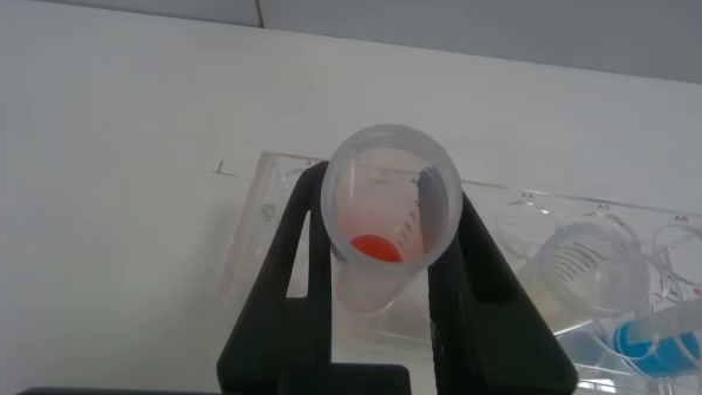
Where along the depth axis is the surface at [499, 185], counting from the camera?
The depth is 27.9 centimeters.
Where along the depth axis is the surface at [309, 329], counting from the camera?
The depth is 7.1 centimeters.
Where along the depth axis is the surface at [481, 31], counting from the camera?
The depth is 31.9 centimeters.
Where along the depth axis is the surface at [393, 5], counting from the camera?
The depth is 31.1 centimeters.
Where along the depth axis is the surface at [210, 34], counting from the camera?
The depth is 34.4 centimeters.
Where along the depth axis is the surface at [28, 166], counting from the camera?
The depth is 27.5 centimeters.
